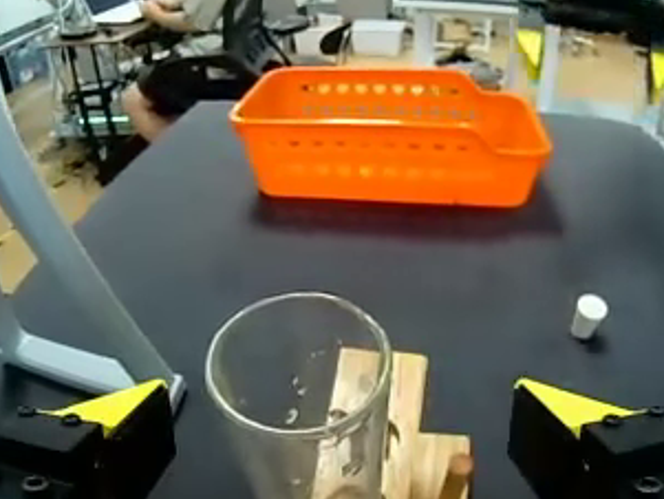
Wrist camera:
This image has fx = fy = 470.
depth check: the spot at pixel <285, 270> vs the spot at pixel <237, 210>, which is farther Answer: the spot at pixel <237, 210>
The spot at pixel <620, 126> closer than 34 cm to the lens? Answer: no
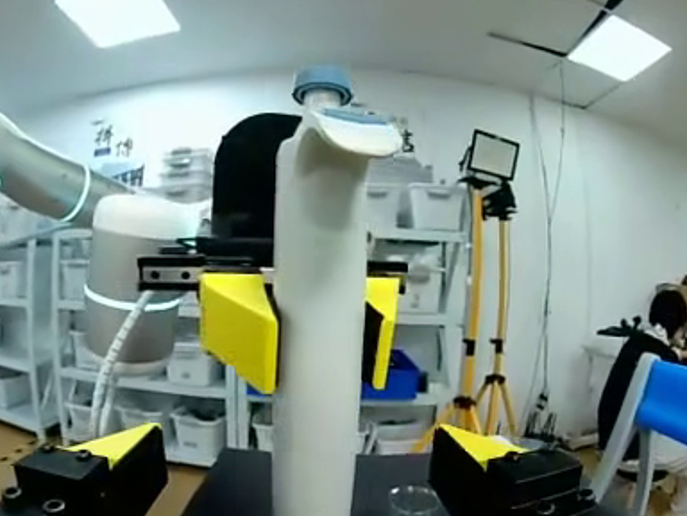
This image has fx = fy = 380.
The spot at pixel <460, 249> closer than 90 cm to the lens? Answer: no
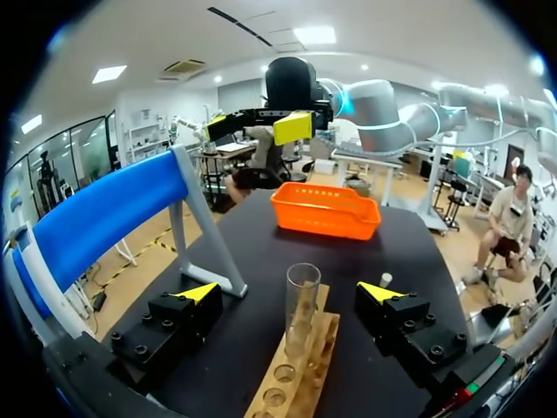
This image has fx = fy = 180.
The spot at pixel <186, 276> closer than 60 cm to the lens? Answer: yes
